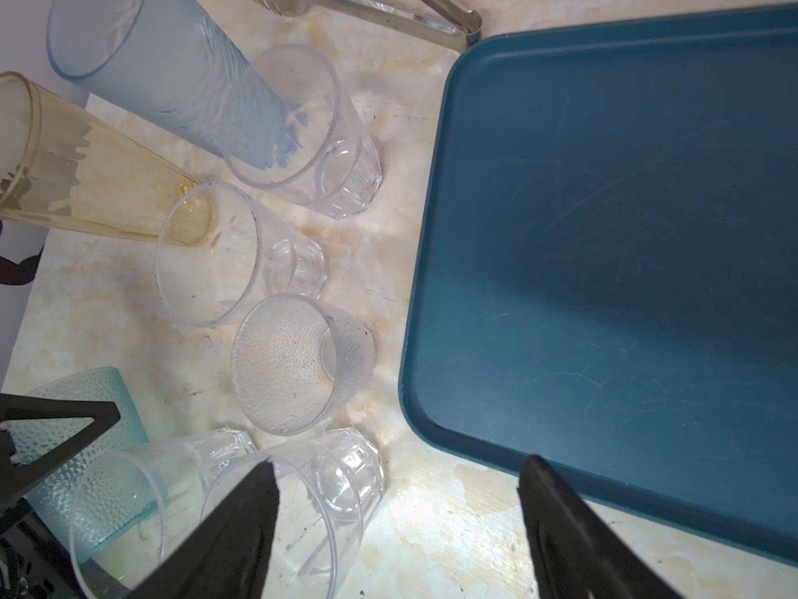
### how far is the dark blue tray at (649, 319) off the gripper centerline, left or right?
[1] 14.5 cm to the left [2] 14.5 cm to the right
[2]

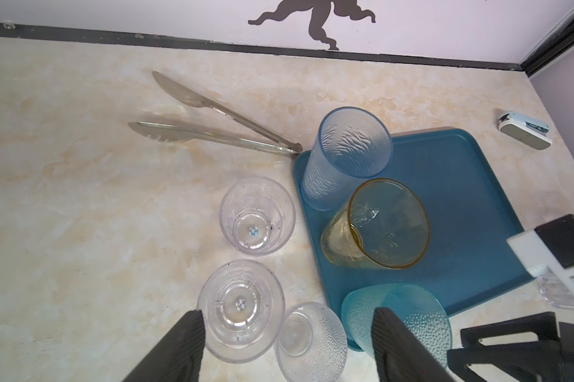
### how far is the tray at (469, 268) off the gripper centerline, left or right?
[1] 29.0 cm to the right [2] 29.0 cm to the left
[1]

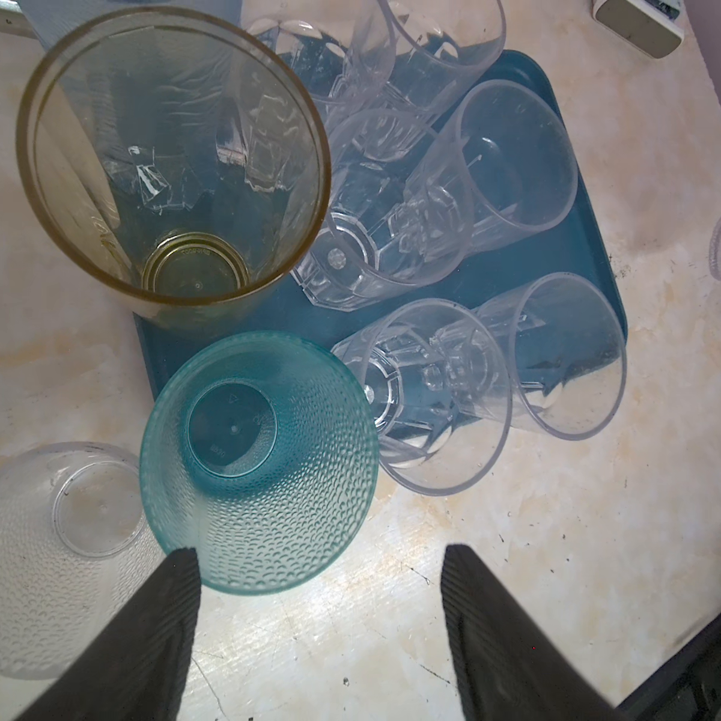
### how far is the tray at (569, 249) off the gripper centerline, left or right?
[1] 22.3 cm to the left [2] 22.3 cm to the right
[2]

